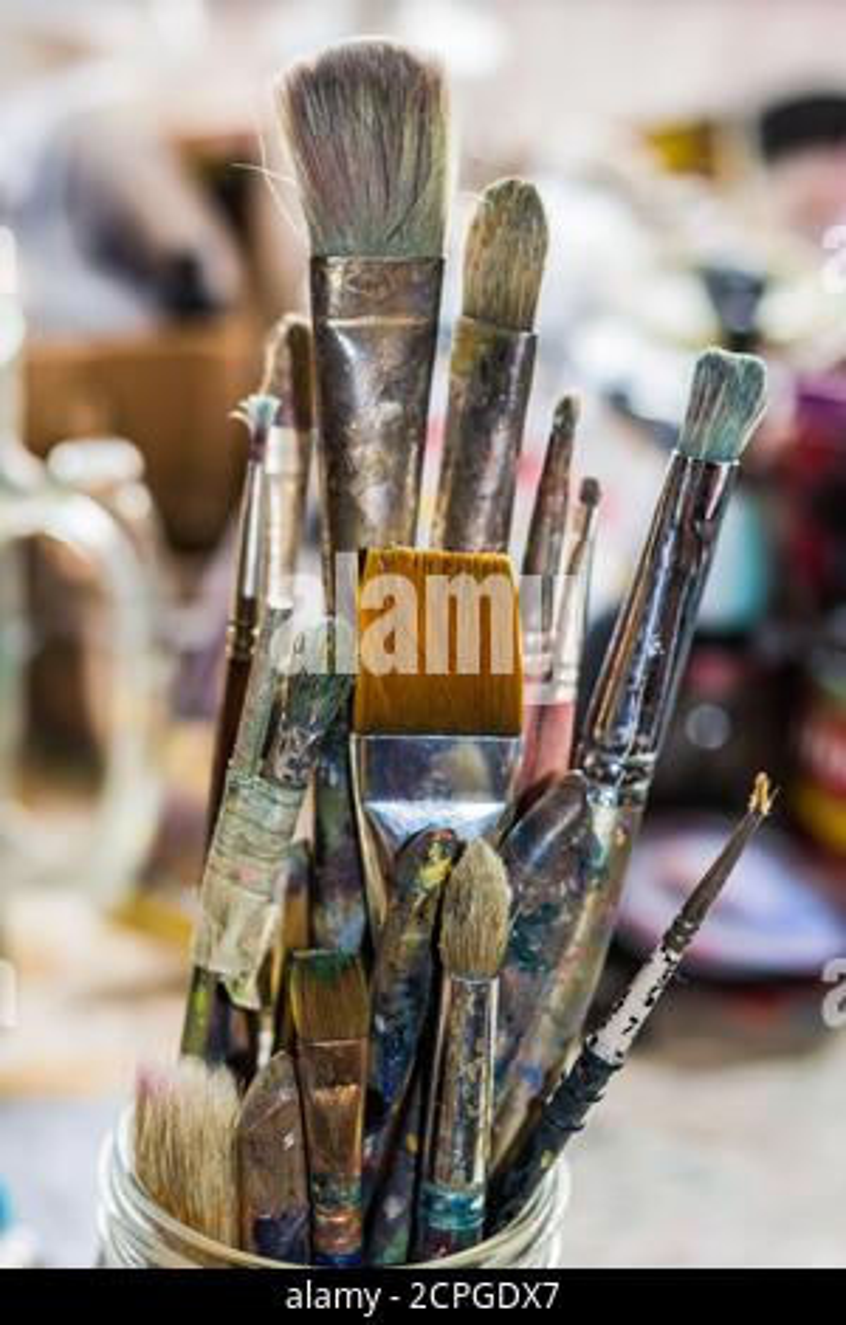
Query: need width of the flat paintbrush at (647,672)
(Unit: cm)
Result: 1.1 cm
Query: At what distance from the camera does the glass jar at (190,1250) appear in cm?
Result: 43.2 cm
Query: How far away from the viewer does the flat paintbrush at (647,672) sit in cm?
Result: 44.1 cm
